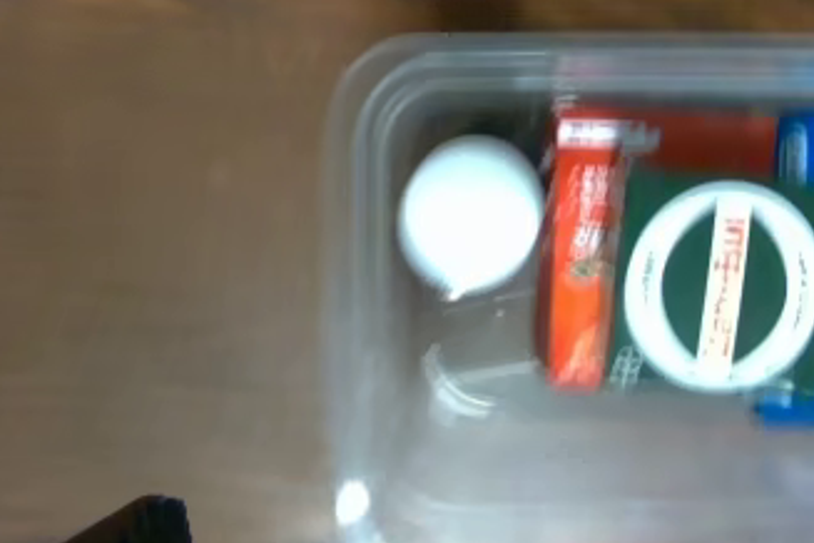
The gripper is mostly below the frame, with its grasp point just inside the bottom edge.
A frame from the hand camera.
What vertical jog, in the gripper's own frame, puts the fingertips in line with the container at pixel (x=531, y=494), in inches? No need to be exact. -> down: 6 in
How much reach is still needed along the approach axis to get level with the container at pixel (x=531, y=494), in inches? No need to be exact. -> roughly 6 in
